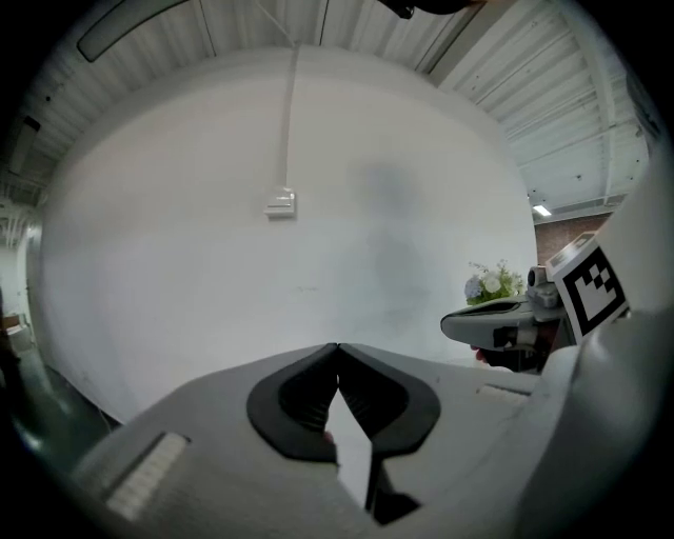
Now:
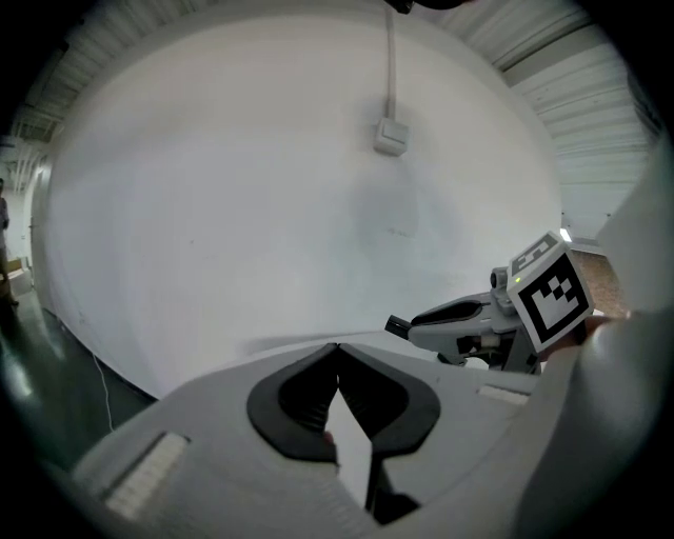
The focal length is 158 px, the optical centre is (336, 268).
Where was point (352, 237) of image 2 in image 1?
[264, 304]
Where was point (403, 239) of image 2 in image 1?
[315, 294]
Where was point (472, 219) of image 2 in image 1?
[398, 249]
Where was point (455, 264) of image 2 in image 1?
[387, 302]
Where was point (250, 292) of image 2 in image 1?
[200, 357]
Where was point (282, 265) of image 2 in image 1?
[216, 335]
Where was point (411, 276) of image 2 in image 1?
[333, 326]
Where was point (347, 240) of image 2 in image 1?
[260, 307]
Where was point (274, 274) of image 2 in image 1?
[212, 342]
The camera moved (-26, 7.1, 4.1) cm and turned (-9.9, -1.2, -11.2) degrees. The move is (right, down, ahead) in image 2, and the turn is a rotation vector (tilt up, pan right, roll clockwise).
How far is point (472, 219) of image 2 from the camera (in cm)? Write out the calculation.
Match in image 1: (398, 249)
Lens distortion: too large to triangulate
Depth ≈ 47.0 cm
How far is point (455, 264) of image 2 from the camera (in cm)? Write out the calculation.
Match in image 1: (387, 302)
Lens distortion: too large to triangulate
Depth ≈ 49.1 cm
